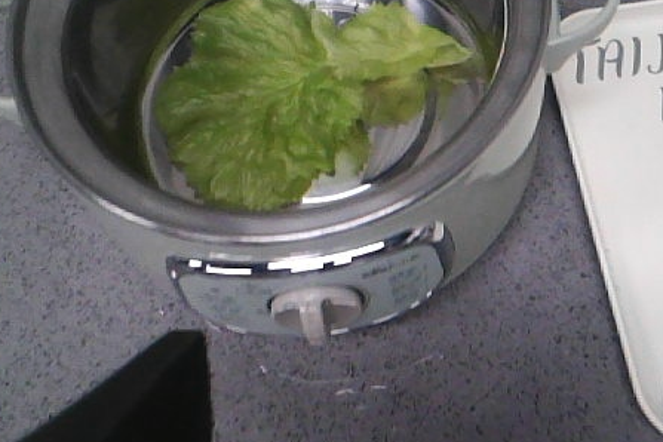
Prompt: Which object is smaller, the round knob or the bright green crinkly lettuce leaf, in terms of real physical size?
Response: The round knob.

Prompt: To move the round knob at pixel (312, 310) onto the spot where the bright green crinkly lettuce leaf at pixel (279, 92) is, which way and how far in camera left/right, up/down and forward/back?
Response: Left: 0.030 m, up: 0.099 m and forward: 0.080 m.

